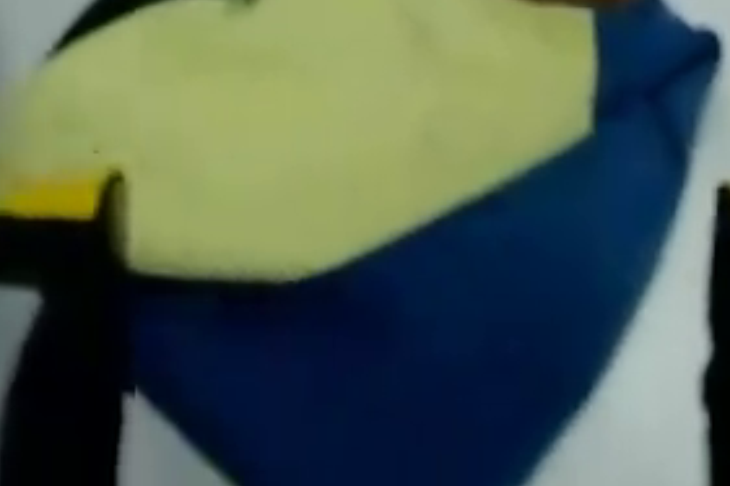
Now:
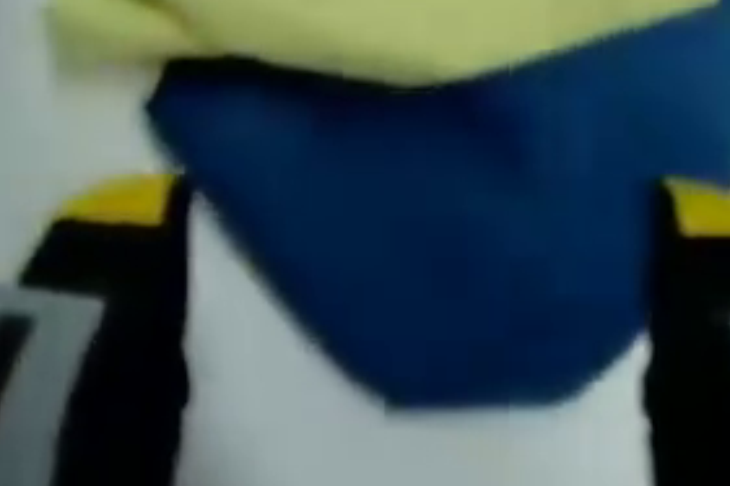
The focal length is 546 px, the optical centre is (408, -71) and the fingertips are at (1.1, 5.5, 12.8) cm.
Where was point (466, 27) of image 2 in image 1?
[338, 213]
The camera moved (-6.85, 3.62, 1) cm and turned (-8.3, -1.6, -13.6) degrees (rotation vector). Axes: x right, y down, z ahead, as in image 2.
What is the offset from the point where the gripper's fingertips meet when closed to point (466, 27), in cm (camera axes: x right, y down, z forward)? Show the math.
Match in image 1: (338, 213)
Lens distortion: too large to triangulate
Depth ≈ 20.0 cm
Right of the camera = (x − centre x) × depth ÷ focal length = (466 − 408) × 20.0 ÷ 546 = 2.1 cm
Down from the camera = (y − centre y) × depth ÷ focal length = (27 − (-71)) × 20.0 ÷ 546 = 3.6 cm
From the fingertips = (right, down, depth) − fingertips = (2.1, 3.6, 20.0) − (1.1, 5.5, 12.8) = (1.0, -1.9, 7.2) cm
Between the fingers? no
